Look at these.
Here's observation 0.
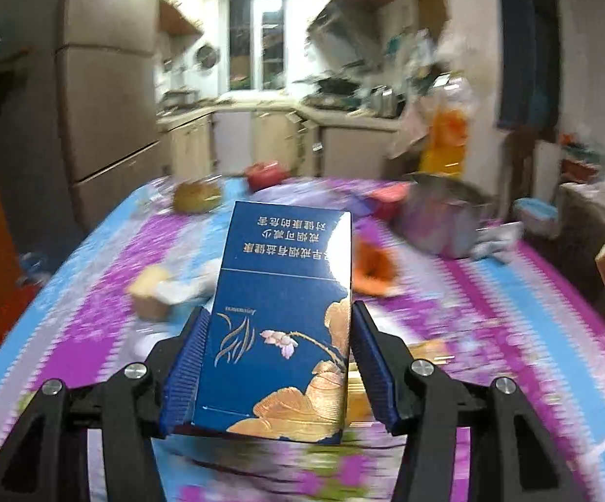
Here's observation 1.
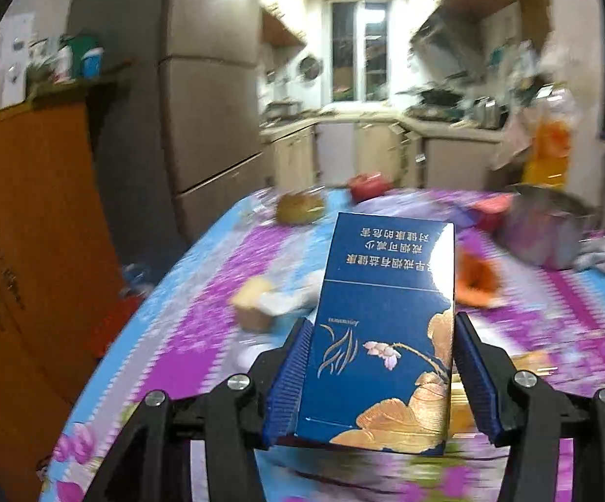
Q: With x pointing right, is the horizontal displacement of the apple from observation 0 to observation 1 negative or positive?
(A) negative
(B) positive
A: (B) positive
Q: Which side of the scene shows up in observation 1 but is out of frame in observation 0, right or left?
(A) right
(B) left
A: (B) left
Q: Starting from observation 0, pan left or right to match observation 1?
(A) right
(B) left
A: (B) left
